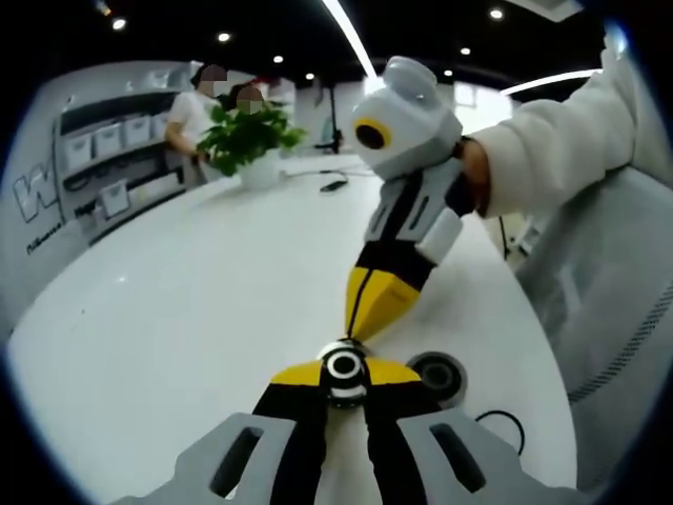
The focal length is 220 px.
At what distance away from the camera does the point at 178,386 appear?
11.5cm

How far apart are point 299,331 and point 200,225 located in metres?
0.397

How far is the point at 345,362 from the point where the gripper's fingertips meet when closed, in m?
0.012

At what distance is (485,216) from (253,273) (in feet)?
0.824

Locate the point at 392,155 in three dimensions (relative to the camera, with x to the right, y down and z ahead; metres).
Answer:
(0.037, -0.073, 0.144)

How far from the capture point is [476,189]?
14.5 cm

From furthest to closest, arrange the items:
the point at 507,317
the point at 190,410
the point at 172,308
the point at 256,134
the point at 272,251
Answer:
the point at 256,134, the point at 272,251, the point at 172,308, the point at 507,317, the point at 190,410

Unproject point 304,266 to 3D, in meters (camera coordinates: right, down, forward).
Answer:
(-0.043, 0.009, 0.256)

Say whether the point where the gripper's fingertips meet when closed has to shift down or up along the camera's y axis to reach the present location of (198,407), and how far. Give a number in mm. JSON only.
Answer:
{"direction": "down", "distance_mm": 44}

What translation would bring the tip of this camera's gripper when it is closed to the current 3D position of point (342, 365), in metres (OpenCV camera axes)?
(-0.003, 0.006, 0.009)

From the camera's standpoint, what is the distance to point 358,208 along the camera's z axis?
42.7cm

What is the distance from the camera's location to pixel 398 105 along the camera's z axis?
11.3 cm

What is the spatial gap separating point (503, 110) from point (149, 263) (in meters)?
5.768

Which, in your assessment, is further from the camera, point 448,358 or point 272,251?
point 272,251

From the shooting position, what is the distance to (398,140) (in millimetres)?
130

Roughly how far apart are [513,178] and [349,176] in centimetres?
65.8

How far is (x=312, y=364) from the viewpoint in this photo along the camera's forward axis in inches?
4.27

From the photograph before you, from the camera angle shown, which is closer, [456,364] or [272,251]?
[456,364]

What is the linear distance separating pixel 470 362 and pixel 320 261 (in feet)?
0.632

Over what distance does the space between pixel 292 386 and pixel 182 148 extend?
4.885ft

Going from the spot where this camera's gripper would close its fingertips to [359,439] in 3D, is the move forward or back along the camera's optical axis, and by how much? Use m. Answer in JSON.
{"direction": "back", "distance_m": 0.020}

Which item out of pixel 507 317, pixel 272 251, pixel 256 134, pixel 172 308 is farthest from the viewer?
pixel 256 134

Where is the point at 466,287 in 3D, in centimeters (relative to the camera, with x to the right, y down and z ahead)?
(12.9, 3.0, 20.4)

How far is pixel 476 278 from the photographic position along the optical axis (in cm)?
21.6

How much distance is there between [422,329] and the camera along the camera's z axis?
165 millimetres

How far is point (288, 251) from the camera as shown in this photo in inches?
11.33
